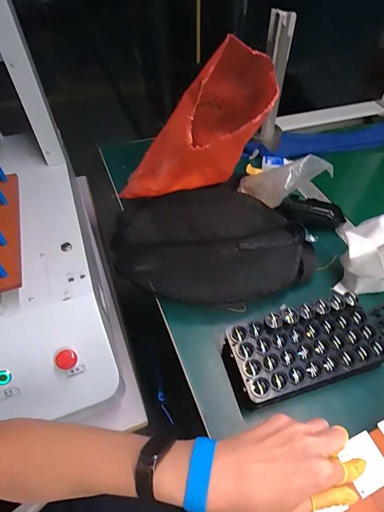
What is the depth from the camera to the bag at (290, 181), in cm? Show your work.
Edge pixels: (244, 193), (331, 164)
True span across the line of sight: about 16.0 cm
Span in the image = sqrt((331 - 244)^2 + (193 - 164)^2) = 92 px
Focal length: about 320 px
Distance = focal length * true span / span in the image = 320 * 16.0 / 92 = 55.7 cm
